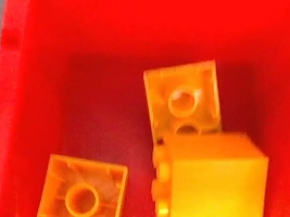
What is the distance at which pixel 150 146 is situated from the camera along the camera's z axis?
0.218m

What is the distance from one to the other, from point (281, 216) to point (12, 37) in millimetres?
123

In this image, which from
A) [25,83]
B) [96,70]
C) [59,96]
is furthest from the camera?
[96,70]

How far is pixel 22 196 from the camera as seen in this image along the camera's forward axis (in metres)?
0.158

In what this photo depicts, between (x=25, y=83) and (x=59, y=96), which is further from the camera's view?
(x=59, y=96)

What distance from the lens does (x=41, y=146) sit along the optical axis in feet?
0.596

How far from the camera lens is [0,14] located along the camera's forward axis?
0.788 feet

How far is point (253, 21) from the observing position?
0.177 meters

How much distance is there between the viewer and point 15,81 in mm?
148

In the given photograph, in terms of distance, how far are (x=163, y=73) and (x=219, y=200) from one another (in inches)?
2.40

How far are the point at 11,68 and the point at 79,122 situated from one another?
0.250 ft

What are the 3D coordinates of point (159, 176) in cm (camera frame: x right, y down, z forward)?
(0.6, 2.8, 17.5)

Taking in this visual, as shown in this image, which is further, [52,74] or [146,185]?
[146,185]

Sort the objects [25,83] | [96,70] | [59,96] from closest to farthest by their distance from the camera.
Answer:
1. [25,83]
2. [59,96]
3. [96,70]

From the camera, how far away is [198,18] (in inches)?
7.06

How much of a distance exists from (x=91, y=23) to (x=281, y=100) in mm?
89

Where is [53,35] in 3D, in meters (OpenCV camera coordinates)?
(-0.039, -0.032, 0.188)

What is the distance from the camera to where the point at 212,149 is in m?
0.177

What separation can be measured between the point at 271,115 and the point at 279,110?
0.040 ft

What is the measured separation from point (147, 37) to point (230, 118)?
0.062m

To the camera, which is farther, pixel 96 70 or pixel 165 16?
pixel 96 70

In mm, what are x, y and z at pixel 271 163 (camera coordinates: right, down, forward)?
(56, 24, 186)

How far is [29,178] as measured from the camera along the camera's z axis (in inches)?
6.53
